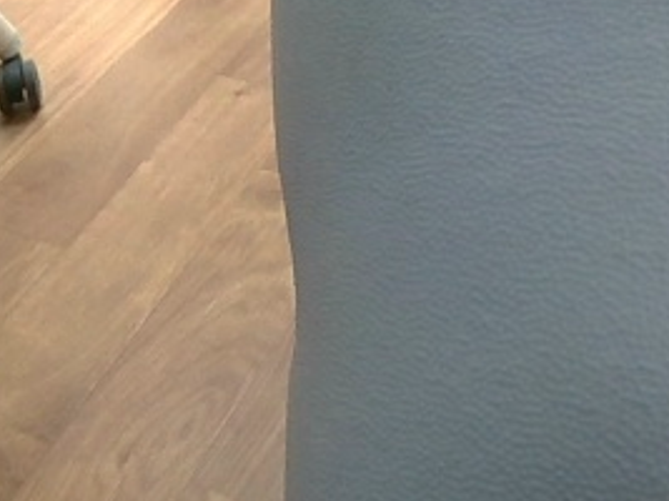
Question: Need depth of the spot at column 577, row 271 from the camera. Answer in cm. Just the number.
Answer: 7.1

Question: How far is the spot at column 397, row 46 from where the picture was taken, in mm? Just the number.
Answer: 82

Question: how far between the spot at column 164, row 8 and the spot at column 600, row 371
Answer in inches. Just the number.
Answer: 44.1

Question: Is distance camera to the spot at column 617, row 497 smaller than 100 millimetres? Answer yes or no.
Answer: Yes.

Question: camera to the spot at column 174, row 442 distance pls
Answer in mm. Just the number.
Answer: 684

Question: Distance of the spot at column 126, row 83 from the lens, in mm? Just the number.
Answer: 1018

